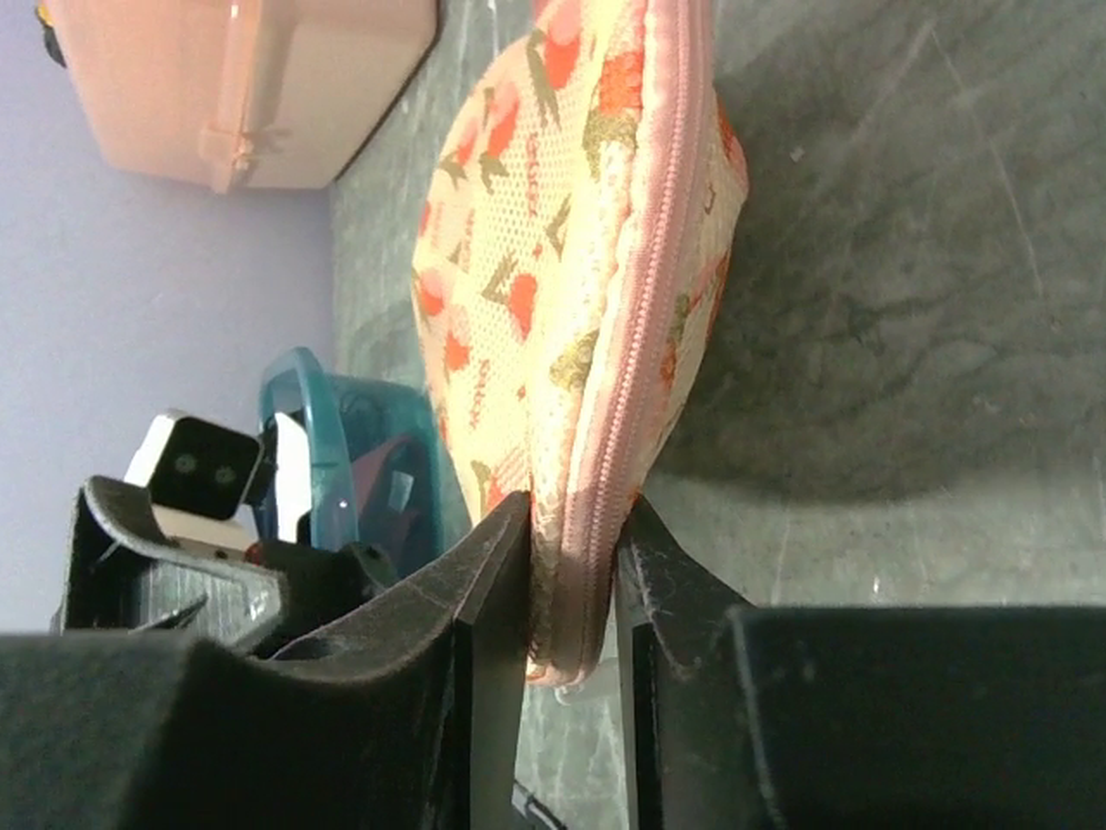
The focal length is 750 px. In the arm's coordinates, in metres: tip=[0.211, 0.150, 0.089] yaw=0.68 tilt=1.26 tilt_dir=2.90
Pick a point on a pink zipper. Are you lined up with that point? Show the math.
Pink zipper: at (614, 474)
Going straight down, the gripper lands at: (866, 485)
Offset right in the picture ≈ 0.032 m (measured parallel to the ground, though from here the point appears left of the landing spot)
Offset up in the picture ≈ 0.009 m
Picture right, in the arm's axes = (cos(yaw), sin(yaw)) = (cos(0.68), sin(0.68)) = (0.778, 0.629)
Picture up, in the arm's axes = (-sin(yaw), cos(yaw)) = (-0.629, 0.778)
Move = offset right × picture right + offset up × picture up = 0.032 × (0.778, 0.629) + 0.009 × (-0.629, 0.778) = (0.019, 0.027) m
New position = tip + move = (0.211, 0.150) + (0.019, 0.027) = (0.230, 0.177) m
Length of the move = √(0.019² + 0.027²) = 0.033 m
Lined up (within 0.02 m)? 0.033 ≥ 0.02, so no
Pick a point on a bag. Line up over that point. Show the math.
Bag: at (578, 396)
Going straight down, the gripper lands at: (866, 485)
Offset right in the picture ≈ 0.030 m (measured parallel to the ground, though from here the point appears left of the landing spot)
Offset up in the picture ≈ 0.021 m
Picture right, in the arm's axes = (cos(yaw), sin(yaw)) = (cos(0.68), sin(0.68)) = (0.778, 0.629)
Picture up, in the arm's axes = (-sin(yaw), cos(yaw)) = (-0.629, 0.778)
Move = offset right × picture right + offset up × picture up = 0.030 × (0.778, 0.629) + 0.021 × (-0.629, 0.778) = (0.010, 0.035) m
New position = tip + move = (0.211, 0.150) + (0.010, 0.035) = (0.221, 0.185) m
Length of the move = √(0.010² + 0.035²) = 0.036 m
Lined up to begin with (within 0.02 m)? 0.036 ≥ 0.02, so no
